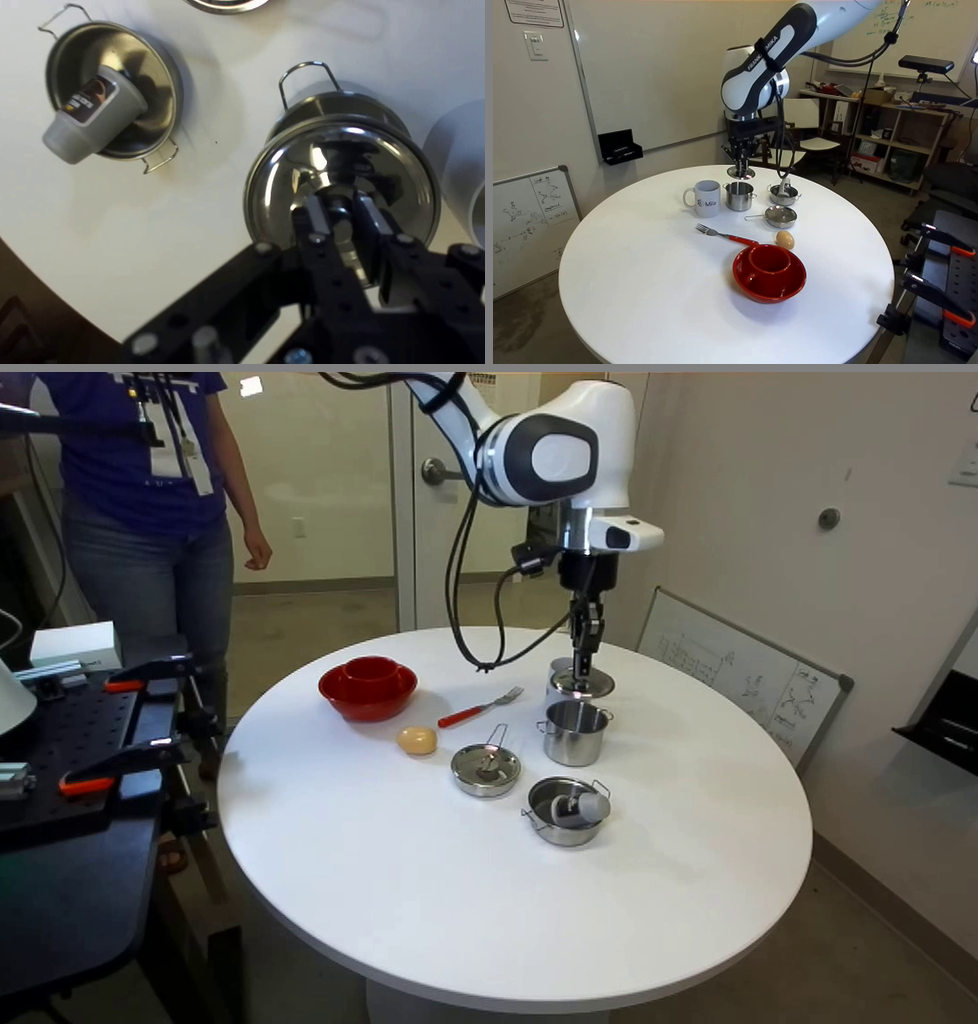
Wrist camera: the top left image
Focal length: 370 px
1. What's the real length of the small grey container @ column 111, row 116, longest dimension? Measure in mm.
Best guess, 73 millimeters.
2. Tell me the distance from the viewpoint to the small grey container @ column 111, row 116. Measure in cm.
Around 26.7 centimeters.
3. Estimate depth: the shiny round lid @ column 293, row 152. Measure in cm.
Close to 18.4 centimeters.
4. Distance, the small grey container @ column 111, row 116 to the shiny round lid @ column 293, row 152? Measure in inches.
Close to 6.1 inches.
